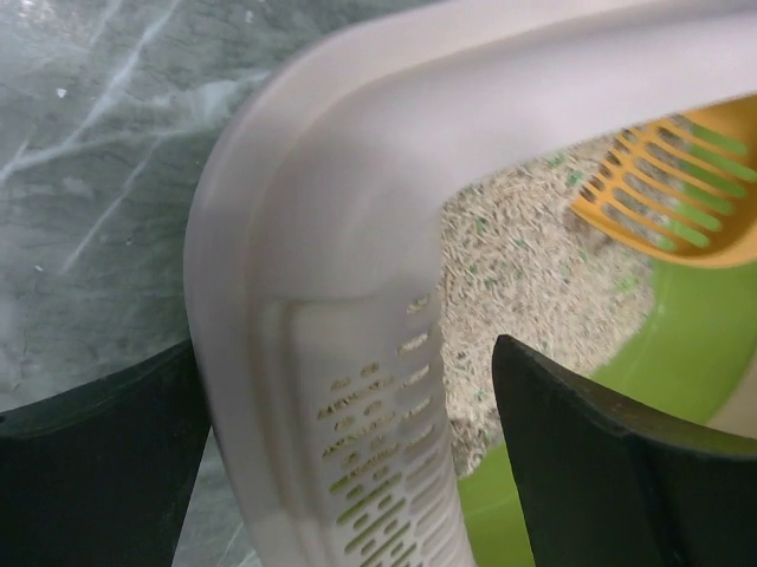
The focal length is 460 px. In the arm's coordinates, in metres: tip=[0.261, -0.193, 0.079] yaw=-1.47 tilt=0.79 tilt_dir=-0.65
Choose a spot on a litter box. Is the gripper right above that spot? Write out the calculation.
Litter box: pixel (314, 242)
Spot straight below the gripper: (358, 341)
Offset right in the image ~ -0.027 m
Offset up in the image ~ 0.042 m
Image right, in the arm's axes = (cos(yaw), sin(yaw)) = (cos(-1.47), sin(-1.47)) = (0.101, -0.995)
Image up, in the arm's axes = (-sin(yaw), cos(yaw)) = (0.995, 0.101)
Move = offset right * image right + offset up * image up = -0.027 * (0.101, -0.995) + 0.042 * (0.995, 0.101) = (0.039, 0.031) m
New position = tip + move = (0.261, -0.193) + (0.039, 0.031) = (0.300, -0.162) m
Distance to move = sqrt(0.039**2 + 0.031**2) = 0.050 m
Lined up (within 0.02 m)? 0.050 >= 0.02, so no
